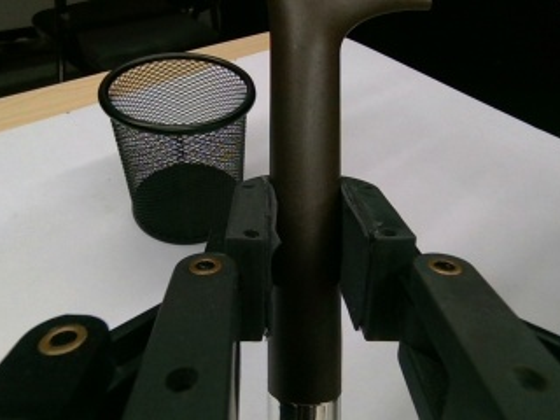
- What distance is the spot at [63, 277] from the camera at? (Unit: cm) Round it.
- Approximately 24 cm.
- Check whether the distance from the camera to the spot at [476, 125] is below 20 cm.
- No.
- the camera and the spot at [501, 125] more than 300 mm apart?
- Yes.
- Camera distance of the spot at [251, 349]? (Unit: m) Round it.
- Approximately 0.22 m.
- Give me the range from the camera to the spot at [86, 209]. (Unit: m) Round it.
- Approximately 0.28 m.
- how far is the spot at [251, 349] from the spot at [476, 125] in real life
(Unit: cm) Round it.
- Approximately 35 cm.
